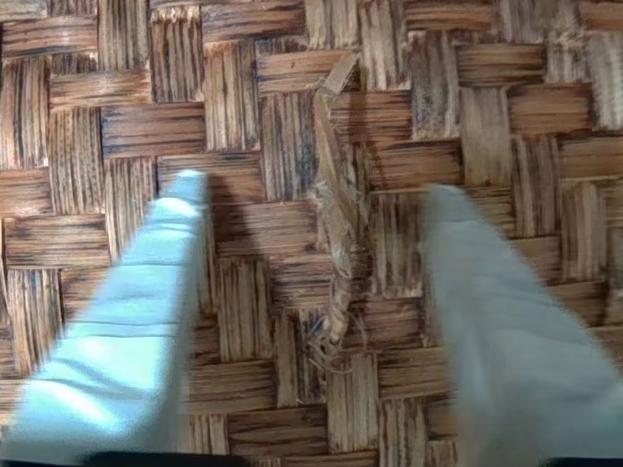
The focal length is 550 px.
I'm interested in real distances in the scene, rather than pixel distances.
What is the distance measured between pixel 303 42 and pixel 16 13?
3.10 inches

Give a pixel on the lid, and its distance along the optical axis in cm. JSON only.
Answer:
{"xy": [488, 75], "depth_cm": 15.5}

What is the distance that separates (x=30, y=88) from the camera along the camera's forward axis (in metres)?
0.140

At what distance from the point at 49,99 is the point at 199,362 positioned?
82 millimetres

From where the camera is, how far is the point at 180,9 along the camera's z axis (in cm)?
14.3

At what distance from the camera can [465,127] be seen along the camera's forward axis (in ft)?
0.505

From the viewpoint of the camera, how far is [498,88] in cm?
15.5

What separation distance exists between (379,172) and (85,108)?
0.081m

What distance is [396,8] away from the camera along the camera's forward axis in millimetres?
150

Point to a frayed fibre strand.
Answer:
[336, 242]

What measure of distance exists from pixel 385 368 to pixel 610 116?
0.097m

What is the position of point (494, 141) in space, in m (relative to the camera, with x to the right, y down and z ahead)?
(0.051, -0.026, 0.156)

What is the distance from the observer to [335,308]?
0.150m

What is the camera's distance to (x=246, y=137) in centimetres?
14.5

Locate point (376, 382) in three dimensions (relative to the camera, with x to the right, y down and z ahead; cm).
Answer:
(1.8, 4.1, 15.3)

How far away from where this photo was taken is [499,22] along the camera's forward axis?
0.155 meters
